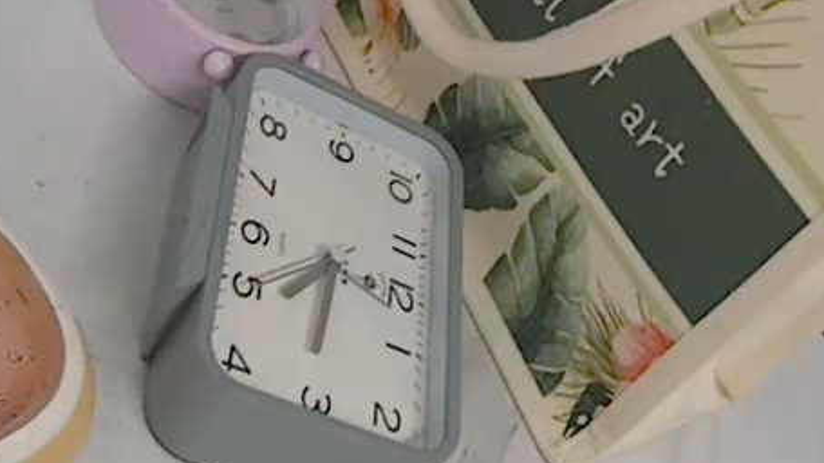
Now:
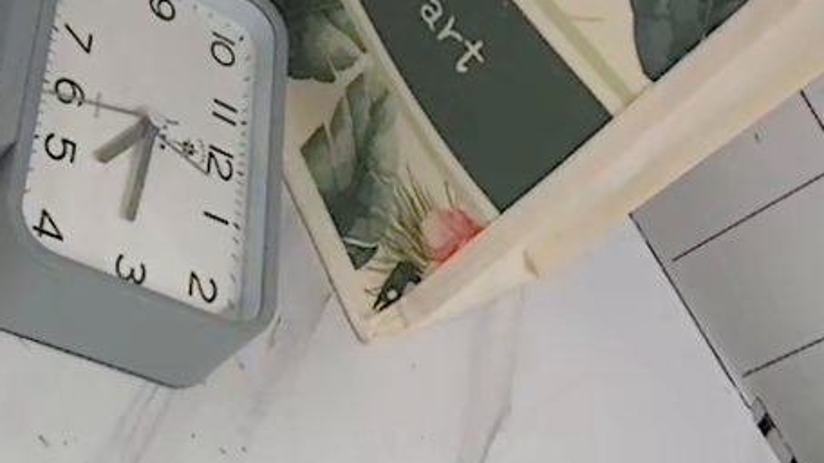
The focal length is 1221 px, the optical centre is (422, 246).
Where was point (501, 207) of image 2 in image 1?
[694, 319]
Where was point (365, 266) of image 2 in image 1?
[553, 392]
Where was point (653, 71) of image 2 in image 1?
out of view
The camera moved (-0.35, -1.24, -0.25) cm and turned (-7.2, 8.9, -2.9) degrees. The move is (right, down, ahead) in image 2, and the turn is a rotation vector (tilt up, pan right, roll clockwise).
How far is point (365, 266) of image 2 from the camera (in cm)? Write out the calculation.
Same point in image 1: (553, 392)
Lens distortion: small, but non-square pixels can throw off triangulation
Estimated depth ≈ 48.4 cm
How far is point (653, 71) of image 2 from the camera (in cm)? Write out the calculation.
Same point in image 1: out of view, so can't triangulate
Estimated depth ≈ 39.1 cm
